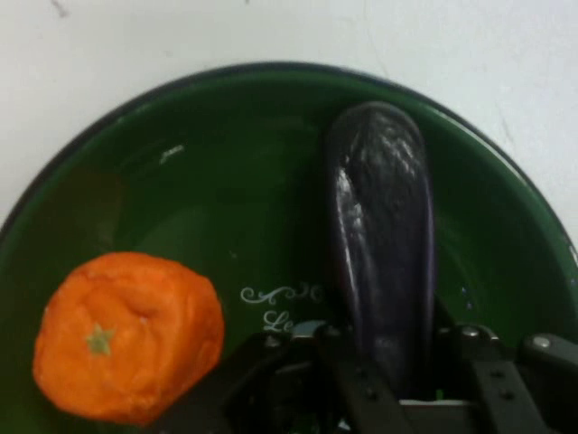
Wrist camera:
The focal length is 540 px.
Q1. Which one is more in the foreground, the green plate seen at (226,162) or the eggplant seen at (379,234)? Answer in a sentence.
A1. Pretty sure it's the eggplant.

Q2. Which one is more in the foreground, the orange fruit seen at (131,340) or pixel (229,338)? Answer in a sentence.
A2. Pretty sure it's the orange fruit seen at (131,340).

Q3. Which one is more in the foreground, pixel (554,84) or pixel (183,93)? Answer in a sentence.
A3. Pretty sure it's pixel (183,93).

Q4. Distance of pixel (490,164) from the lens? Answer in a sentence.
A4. It's roughly 21.5 cm from the lens.

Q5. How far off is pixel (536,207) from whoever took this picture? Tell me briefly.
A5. Around 21.2 cm.

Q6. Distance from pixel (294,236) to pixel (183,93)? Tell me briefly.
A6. Close to 7.2 cm.

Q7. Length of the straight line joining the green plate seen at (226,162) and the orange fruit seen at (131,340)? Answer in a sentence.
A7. They're about 8.7 cm apart.

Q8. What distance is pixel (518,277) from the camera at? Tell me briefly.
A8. 22.0 cm from the camera.

